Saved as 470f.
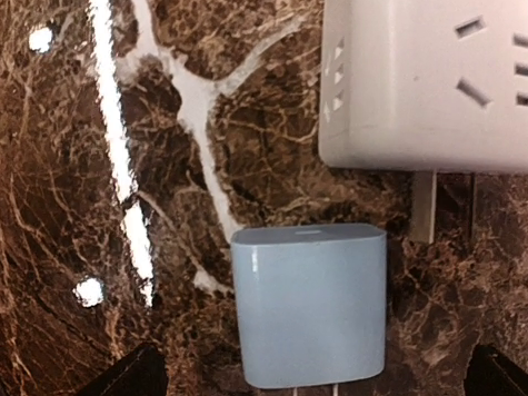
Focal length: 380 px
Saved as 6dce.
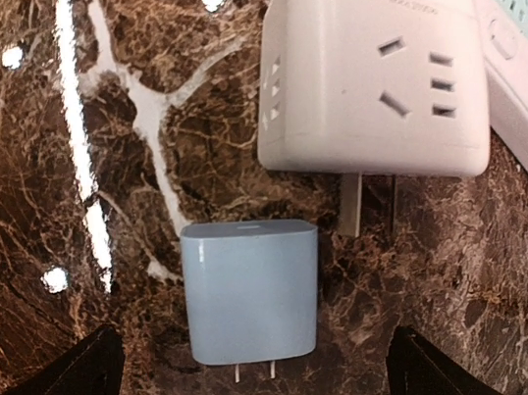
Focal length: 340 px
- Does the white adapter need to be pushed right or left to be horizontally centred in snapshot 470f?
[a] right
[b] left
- [b] left
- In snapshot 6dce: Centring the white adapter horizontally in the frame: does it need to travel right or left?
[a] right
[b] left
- [b] left
